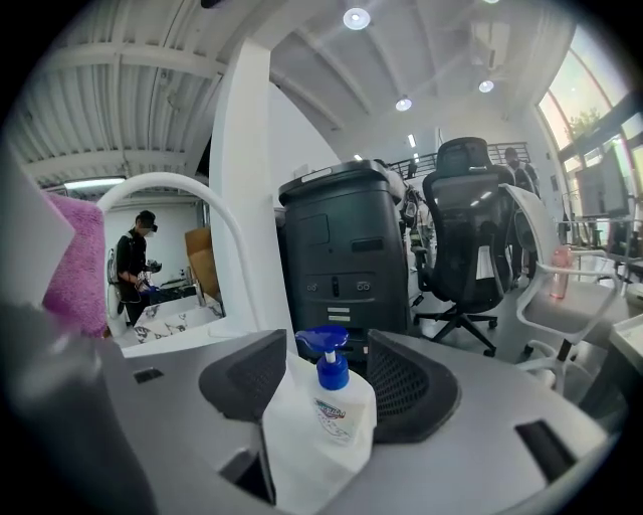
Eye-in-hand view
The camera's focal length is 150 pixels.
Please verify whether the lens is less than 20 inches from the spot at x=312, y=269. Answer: Nope
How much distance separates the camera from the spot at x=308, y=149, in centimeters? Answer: About 216.2 centimeters
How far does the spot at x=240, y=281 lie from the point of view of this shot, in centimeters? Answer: About 53.5 centimeters
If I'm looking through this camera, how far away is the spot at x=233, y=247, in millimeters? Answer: About 521 millimeters
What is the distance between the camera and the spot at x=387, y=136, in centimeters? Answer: About 430.5 centimeters
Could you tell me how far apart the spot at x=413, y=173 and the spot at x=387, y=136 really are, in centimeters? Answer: About 163.8 centimeters
